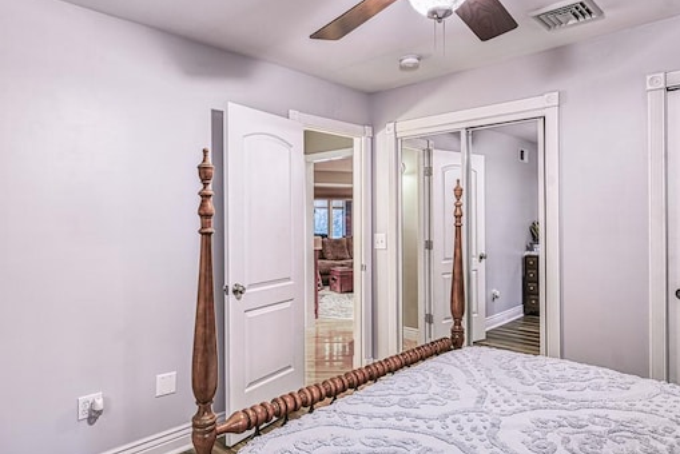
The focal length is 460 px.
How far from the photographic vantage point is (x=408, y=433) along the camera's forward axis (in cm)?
138

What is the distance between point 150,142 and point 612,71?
2.69m

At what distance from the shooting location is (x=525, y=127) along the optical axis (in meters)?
3.10

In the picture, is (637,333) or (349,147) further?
(349,147)

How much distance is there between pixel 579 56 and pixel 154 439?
11.0ft

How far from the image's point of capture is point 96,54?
2.27 m

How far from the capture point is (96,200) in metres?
2.29

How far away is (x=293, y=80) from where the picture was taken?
10.7 ft

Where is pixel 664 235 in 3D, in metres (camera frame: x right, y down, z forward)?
(1.77, 0.04, 2.53)

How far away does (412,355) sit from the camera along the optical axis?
2.22 meters

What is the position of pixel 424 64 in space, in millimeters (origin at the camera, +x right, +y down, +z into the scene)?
(588, -1139, 3179)

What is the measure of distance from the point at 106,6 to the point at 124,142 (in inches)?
26.4

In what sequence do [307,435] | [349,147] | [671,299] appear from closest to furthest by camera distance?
[307,435] < [671,299] < [349,147]

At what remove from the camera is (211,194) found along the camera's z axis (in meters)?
1.60

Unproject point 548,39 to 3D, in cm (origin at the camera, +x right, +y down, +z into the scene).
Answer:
(126, -114, 276)

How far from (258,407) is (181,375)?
1.29 meters

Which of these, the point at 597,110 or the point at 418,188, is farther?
the point at 418,188

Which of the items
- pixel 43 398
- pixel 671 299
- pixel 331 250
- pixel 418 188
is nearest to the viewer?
pixel 43 398

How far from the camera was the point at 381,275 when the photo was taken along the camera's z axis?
152 inches

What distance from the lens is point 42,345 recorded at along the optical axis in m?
2.12

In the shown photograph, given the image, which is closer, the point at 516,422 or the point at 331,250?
the point at 516,422

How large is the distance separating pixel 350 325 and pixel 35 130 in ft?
13.9

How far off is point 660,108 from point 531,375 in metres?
1.70
